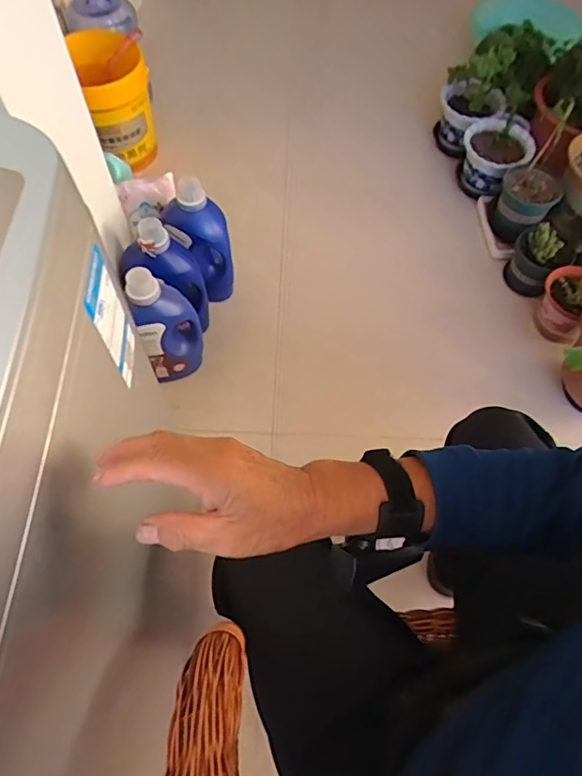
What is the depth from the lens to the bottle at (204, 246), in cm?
120.7
